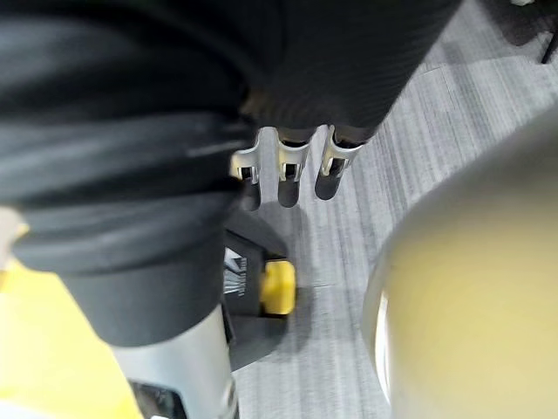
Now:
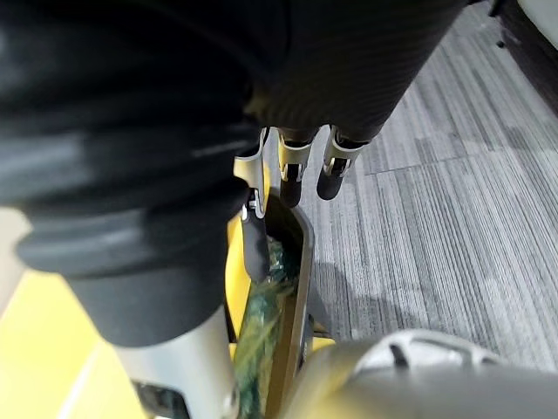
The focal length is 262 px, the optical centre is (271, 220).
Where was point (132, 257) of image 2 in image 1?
on the gripper
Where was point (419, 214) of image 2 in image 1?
hidden
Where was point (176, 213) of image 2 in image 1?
on the gripper
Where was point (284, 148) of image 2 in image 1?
on the gripper
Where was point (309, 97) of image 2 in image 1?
on the gripper
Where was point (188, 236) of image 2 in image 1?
on the gripper
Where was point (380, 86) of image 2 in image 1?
on the gripper
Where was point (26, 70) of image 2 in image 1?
on the gripper
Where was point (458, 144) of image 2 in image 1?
hidden
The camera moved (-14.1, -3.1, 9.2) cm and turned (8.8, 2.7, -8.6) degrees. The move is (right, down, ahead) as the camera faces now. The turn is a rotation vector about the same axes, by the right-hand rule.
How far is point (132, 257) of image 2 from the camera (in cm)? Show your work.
In image 1: it moves with the camera, so can't triangulate
Estimated depth: about 4.7 cm
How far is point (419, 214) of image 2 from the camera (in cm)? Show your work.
In image 1: hidden, so can't triangulate
Estimated depth: about 59.6 cm
